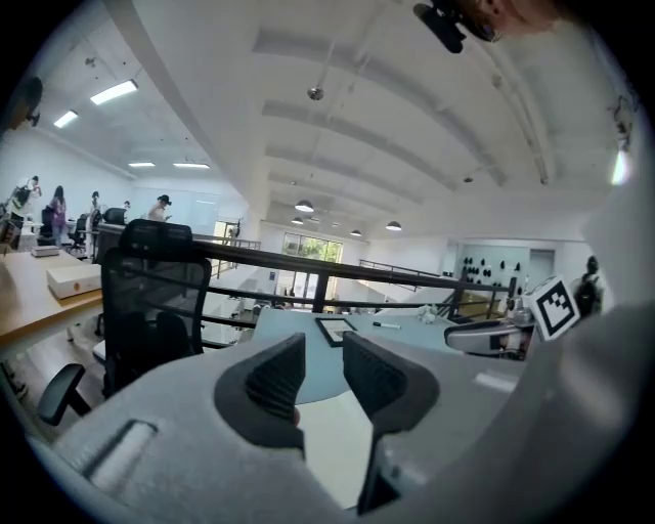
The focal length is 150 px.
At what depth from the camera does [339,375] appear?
0.347 meters

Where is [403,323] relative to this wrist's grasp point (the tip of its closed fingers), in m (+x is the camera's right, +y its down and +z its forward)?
(0.411, 0.307, 0.640)

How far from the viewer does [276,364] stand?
0.075 meters

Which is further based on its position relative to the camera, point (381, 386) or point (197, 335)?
point (197, 335)

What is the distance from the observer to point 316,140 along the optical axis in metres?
3.189

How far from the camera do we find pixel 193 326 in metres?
0.510

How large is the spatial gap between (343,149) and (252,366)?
4.362m

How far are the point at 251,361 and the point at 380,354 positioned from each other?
67 millimetres

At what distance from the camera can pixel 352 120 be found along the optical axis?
2546mm

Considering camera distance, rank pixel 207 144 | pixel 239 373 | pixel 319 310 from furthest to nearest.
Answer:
pixel 207 144 > pixel 319 310 > pixel 239 373

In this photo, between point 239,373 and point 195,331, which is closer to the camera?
point 239,373

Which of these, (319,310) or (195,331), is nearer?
(195,331)

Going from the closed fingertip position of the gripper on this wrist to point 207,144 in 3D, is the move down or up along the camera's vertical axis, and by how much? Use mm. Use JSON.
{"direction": "up", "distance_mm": 1574}

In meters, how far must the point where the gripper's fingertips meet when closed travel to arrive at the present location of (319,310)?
0.782

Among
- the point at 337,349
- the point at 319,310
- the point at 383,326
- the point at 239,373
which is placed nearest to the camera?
the point at 239,373

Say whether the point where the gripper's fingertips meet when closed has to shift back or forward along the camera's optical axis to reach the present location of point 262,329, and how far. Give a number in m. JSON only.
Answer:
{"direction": "forward", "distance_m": 0.386}

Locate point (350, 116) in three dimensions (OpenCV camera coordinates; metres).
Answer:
(0.484, -2.859, 2.448)

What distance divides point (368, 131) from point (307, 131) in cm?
137.3

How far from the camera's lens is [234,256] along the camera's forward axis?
69.0 centimetres

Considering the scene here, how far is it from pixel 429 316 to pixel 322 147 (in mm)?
4146

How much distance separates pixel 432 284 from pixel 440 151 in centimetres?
366.7

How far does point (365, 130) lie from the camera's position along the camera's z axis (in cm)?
274.8

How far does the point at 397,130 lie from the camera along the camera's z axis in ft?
8.408

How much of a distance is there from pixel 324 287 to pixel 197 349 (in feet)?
2.274

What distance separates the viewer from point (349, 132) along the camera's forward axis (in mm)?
2830

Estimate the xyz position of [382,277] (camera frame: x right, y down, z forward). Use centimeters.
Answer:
(34.7, 12.6, 92.7)

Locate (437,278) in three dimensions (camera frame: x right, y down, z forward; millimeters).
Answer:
(905, 174, 1097)
